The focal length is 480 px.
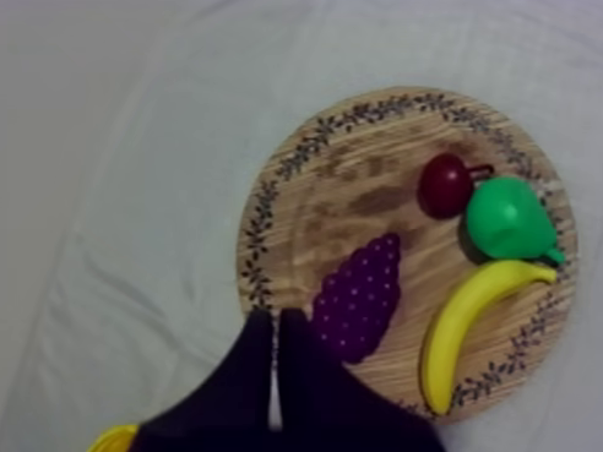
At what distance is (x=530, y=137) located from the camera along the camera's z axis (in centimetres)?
41.5

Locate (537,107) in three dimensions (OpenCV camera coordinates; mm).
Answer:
(244, -121, 432)

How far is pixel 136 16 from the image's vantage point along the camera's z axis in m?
0.54

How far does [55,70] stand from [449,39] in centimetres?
44.0

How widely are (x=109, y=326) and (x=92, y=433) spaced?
5.35 inches

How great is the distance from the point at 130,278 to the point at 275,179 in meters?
0.20

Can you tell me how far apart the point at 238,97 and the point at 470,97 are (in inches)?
10.21

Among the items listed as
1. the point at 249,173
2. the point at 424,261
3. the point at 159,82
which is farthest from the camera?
the point at 159,82

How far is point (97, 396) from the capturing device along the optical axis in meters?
0.50

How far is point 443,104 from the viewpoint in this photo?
1.469ft

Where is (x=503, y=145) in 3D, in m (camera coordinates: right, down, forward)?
(0.195, -0.077, 0.422)

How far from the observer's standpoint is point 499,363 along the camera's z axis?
0.38m

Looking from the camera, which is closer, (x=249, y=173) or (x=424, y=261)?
(x=424, y=261)

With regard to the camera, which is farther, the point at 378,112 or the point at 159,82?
the point at 159,82

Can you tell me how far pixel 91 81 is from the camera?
51.4 centimetres

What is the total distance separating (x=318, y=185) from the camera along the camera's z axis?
47.5cm

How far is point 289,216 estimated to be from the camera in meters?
0.47
